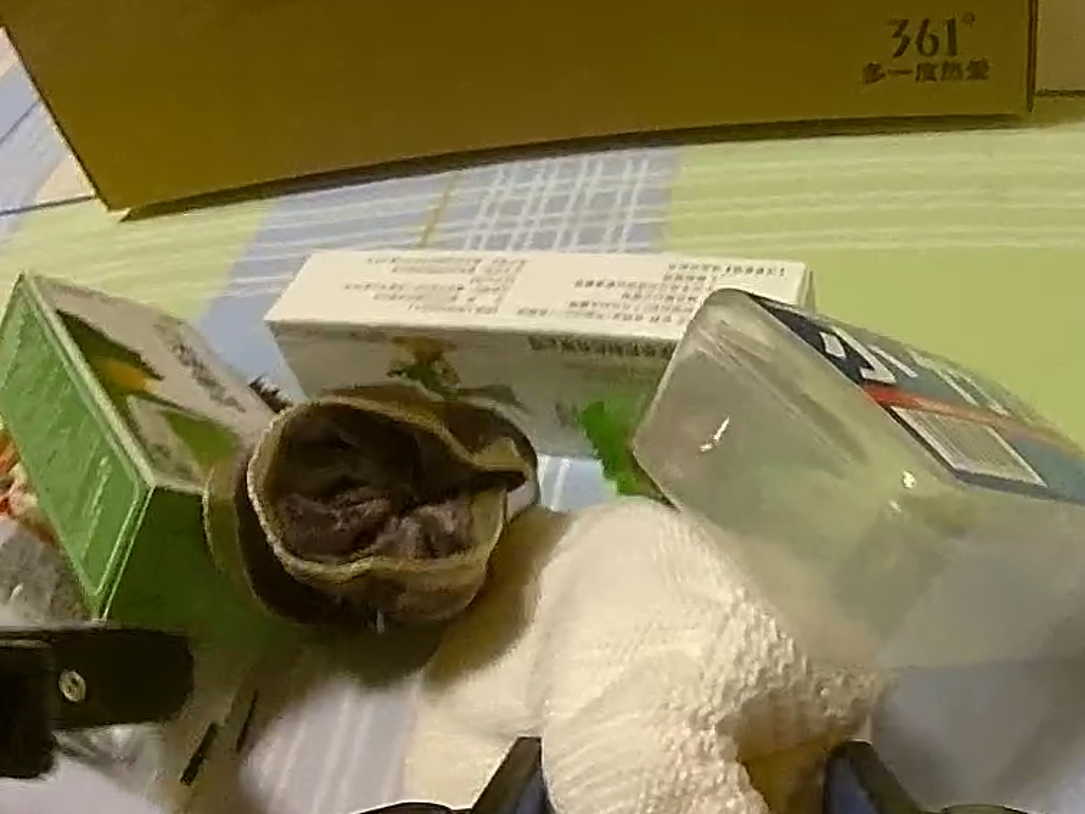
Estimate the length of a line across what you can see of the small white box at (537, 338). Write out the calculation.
Real size ~ 4.4 cm
Opposite edges: (534, 447), (540, 252)
Size in the image = sqrt((540 - 534)**2 + (447 - 252)**2) = 195 px
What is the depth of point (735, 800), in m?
0.119
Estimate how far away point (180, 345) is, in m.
0.249
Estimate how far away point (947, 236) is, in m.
0.272
